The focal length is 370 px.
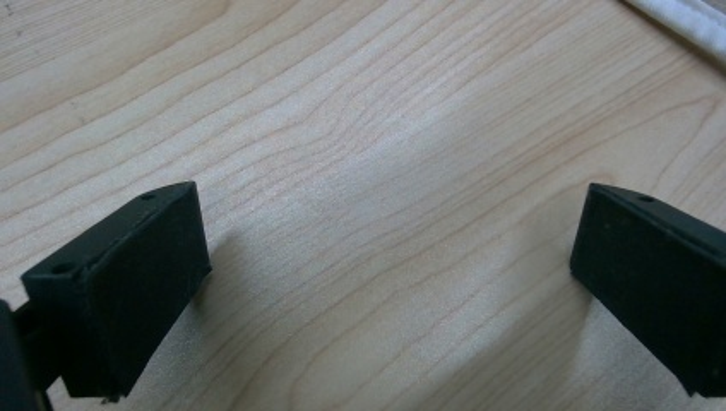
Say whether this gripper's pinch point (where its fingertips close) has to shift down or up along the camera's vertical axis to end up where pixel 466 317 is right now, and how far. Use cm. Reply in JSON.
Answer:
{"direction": "down", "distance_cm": 3.3}

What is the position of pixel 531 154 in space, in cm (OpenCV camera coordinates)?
(5.0, -1.5, 11.0)

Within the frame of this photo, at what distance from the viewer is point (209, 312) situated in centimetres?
9.4

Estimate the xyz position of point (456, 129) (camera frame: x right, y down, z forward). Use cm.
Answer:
(2.8, -2.3, 11.3)

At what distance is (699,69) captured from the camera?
12.2cm

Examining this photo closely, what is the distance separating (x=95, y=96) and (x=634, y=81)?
0.569 ft

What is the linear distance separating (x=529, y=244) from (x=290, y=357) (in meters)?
0.069

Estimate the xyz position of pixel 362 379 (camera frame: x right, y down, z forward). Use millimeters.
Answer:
(0, 41, 88)

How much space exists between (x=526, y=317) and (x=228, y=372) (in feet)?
0.244

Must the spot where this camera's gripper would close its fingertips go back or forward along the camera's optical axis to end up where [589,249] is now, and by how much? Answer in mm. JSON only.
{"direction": "back", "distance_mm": 31}

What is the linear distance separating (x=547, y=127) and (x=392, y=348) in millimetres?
80

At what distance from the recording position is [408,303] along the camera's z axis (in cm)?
9.4

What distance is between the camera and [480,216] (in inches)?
4.06

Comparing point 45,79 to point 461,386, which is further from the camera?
point 45,79

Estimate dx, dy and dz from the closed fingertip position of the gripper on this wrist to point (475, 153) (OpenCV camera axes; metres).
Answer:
(0.029, -0.011, 0.003)

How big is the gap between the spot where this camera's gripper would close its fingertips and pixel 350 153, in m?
0.014

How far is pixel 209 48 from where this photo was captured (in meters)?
0.124

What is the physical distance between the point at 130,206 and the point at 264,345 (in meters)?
0.044

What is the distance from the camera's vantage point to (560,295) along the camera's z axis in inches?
3.74

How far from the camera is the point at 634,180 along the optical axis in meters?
0.107

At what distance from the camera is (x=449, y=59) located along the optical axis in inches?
4.86

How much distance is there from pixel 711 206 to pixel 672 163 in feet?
0.050

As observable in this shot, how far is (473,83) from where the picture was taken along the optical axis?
0.393 feet

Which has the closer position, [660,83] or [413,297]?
[413,297]
